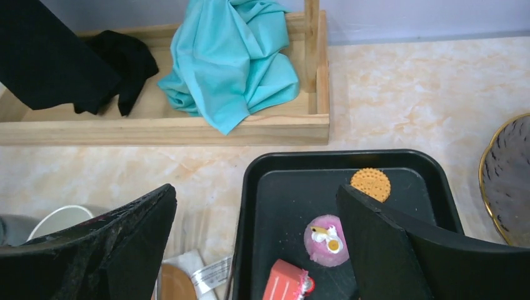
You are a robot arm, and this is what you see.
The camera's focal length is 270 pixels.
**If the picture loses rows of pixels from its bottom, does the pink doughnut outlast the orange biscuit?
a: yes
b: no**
b

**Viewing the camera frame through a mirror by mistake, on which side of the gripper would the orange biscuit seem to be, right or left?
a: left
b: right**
a

